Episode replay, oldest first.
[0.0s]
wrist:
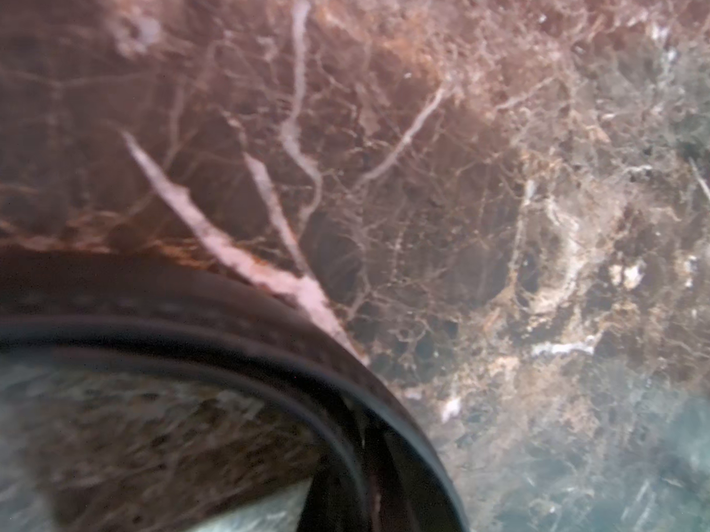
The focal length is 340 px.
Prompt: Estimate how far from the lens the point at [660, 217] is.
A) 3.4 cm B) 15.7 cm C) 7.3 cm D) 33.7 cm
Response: B

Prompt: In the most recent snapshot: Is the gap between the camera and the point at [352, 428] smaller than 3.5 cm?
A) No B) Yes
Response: A

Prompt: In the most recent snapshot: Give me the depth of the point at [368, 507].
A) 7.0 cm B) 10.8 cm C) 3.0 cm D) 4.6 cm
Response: A

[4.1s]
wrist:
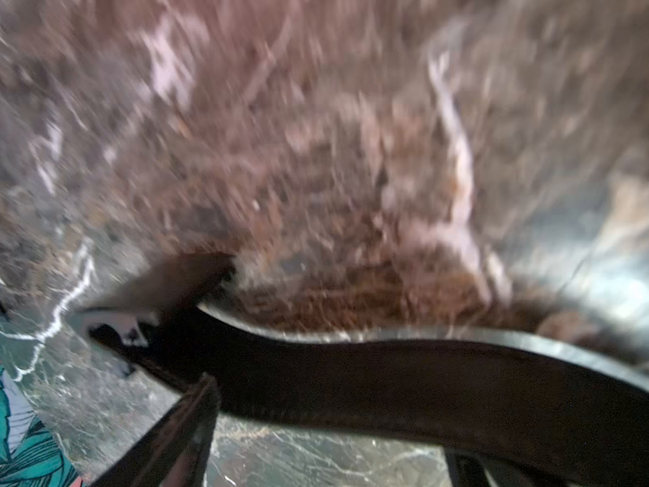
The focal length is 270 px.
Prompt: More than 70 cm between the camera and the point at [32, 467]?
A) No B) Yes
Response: A

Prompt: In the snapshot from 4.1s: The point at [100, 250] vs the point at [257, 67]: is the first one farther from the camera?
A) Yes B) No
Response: A

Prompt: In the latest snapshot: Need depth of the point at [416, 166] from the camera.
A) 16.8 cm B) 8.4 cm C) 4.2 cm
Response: B

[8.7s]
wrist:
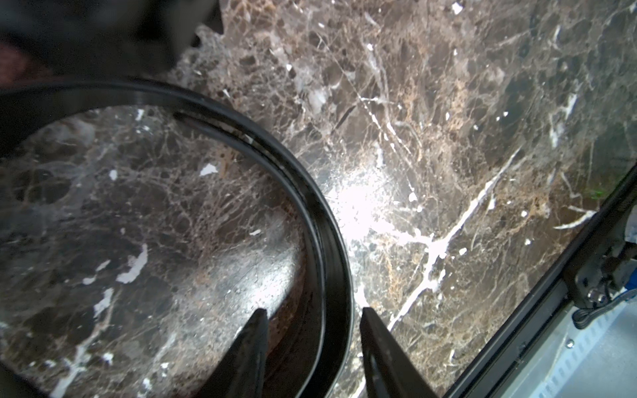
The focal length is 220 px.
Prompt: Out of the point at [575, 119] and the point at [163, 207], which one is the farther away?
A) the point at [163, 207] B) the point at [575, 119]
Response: B

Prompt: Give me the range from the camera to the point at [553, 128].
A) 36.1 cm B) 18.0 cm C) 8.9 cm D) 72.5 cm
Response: B

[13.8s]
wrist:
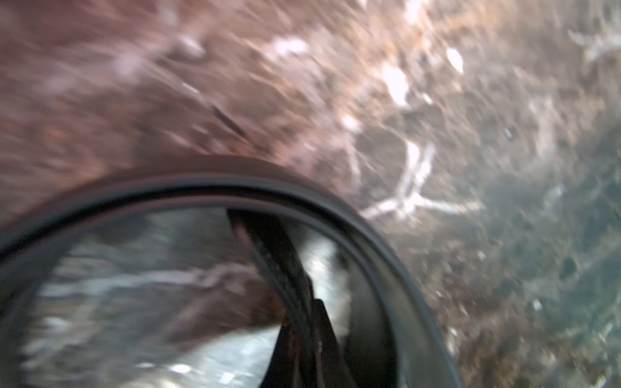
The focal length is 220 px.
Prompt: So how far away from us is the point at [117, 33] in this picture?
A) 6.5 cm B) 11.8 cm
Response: A

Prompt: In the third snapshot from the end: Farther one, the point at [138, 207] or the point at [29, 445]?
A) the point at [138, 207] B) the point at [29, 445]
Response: B

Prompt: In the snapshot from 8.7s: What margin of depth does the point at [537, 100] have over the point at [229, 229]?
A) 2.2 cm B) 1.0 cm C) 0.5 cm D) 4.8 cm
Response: D

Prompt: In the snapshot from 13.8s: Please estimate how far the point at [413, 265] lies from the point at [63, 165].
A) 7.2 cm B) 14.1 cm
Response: B

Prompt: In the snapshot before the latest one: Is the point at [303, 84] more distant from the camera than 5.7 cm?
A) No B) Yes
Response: B

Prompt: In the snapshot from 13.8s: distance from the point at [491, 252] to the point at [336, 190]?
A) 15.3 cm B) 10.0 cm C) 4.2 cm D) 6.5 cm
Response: B

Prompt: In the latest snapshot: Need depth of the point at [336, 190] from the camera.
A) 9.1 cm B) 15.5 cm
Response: A

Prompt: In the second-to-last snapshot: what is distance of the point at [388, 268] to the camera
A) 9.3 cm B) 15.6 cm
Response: B

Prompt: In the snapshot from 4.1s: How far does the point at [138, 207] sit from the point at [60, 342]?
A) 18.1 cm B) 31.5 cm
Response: A

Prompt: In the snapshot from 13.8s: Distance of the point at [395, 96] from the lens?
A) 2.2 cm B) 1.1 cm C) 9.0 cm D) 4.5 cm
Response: C

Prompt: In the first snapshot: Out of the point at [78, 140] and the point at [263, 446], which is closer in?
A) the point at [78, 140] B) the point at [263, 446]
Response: A

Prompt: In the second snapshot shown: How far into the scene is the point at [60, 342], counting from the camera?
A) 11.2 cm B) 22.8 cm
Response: B

